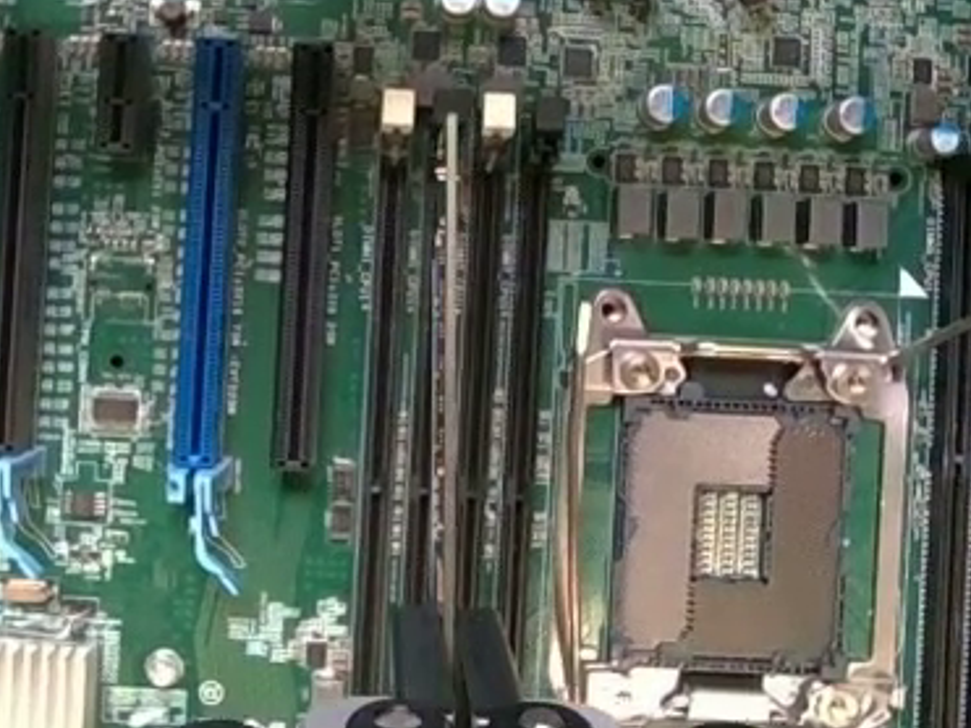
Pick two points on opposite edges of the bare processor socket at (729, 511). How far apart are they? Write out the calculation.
Actual size ≈ 6.4 cm
Opposite edges: (616, 505), (903, 522)
Size in the image = √((903 − 616)² + (522 − 505)²) = 288 px
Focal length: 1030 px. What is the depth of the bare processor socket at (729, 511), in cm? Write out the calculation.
Distance = focal length × actual size / size in the image = 1030 × 6.4 / 288 = 22.9 cm
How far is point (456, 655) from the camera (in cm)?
12.2
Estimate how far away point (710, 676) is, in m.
0.224
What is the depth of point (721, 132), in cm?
22.8
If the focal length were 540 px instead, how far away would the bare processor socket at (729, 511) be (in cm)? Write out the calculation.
Distance = focal length × actual size / size in the image = 540 × 6.4 / 288 = 12.0 cm
